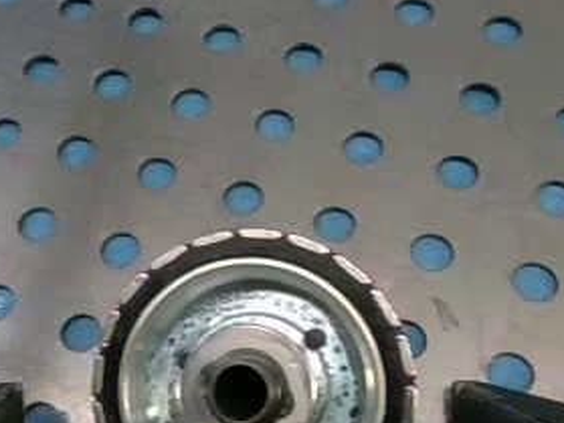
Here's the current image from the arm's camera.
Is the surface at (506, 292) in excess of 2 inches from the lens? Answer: Yes.
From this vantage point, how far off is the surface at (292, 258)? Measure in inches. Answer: 4.0 inches.
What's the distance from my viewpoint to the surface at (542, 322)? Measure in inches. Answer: 4.7 inches.
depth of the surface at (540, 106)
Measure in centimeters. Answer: 13.9 centimeters.
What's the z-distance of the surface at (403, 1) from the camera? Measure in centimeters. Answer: 15.1 centimeters.
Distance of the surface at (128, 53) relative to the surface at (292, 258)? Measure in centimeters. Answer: 6.1 centimeters.
